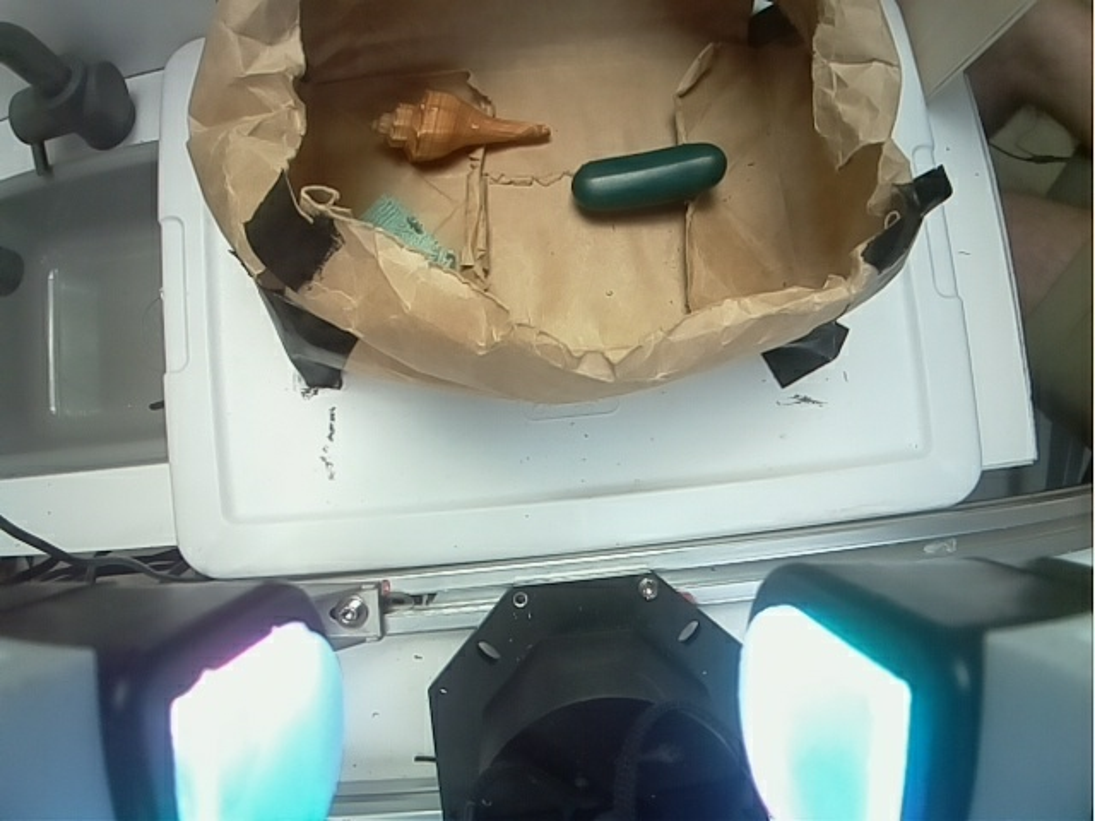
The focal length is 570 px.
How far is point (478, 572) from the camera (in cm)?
27.8
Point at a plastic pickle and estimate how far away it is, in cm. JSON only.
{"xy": [649, 177], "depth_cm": 26.6}
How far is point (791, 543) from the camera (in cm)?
27.4
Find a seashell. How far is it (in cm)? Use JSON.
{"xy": [455, 130], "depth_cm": 26.8}
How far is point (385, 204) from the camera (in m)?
0.279
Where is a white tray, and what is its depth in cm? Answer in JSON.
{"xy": [565, 478], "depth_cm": 27.9}
